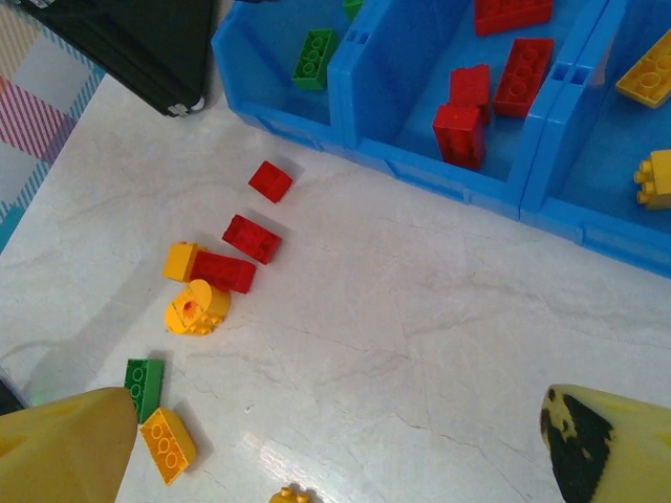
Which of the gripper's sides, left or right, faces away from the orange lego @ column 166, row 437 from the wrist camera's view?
Right.

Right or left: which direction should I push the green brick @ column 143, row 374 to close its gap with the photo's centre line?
Right.

